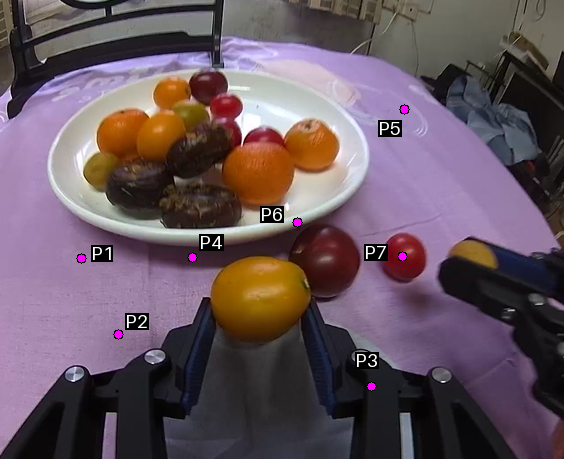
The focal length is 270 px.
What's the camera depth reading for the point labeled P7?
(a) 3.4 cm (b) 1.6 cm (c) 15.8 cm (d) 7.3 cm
(c)

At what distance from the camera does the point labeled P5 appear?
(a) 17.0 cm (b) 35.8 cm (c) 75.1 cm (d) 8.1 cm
(b)

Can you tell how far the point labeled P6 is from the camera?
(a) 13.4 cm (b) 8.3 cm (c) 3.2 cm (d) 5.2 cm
(a)

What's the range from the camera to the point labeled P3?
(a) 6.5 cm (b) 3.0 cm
(a)

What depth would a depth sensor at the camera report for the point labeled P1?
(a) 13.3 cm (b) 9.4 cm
(a)

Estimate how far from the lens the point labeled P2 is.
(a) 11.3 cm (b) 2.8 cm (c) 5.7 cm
(a)

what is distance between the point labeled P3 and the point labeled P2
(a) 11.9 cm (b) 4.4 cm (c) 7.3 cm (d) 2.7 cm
(a)

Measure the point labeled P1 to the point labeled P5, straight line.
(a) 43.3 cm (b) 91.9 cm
(a)

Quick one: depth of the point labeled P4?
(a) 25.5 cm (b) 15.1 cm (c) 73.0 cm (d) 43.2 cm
(b)

